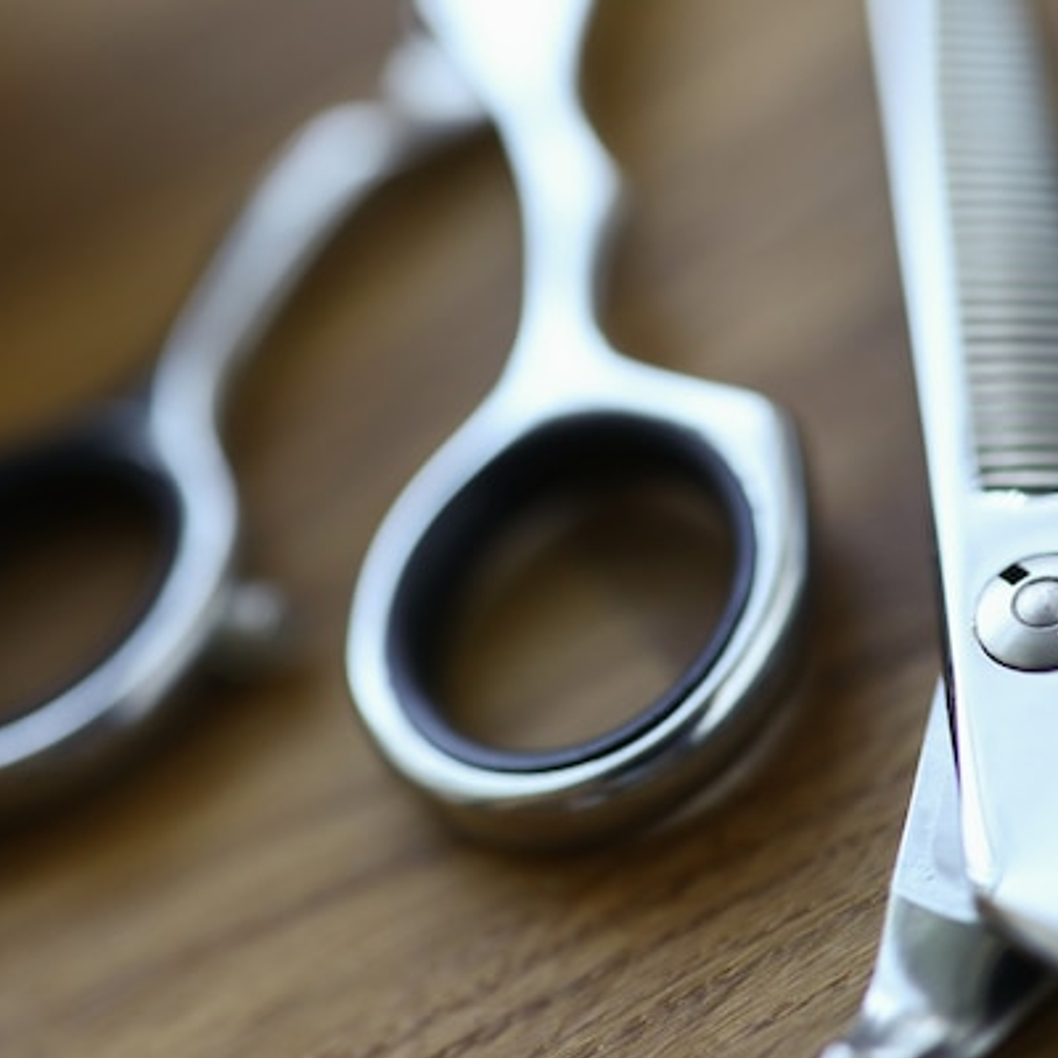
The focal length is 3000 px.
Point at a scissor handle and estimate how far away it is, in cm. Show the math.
Pixel: (498, 495)
Edges: (435, 797), (741, 390)
Span in the image = √((741 − 435)² + (797 − 390)²) = 509 px
Physical span ≈ 3.1 cm
Depth = focal length × physical span / span in the image = 3000 × 3.1 / 509 = 18.3 cm
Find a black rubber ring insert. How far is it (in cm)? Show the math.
Pixel: (509, 503)
Edges: (400, 704), (691, 435)
Span in the image = √((691 − 400)² + (704 − 435)²) = 396 px
Physical span ≈ 2.6 cm
Depth = focal length × physical span / span in the image = 3000 × 2.6 / 396 = 19.7 cm
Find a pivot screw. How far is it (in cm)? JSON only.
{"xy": [1048, 612], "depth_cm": 17.2}
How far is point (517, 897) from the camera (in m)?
0.187
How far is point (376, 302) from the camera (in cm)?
22.7
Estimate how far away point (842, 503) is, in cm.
20.0
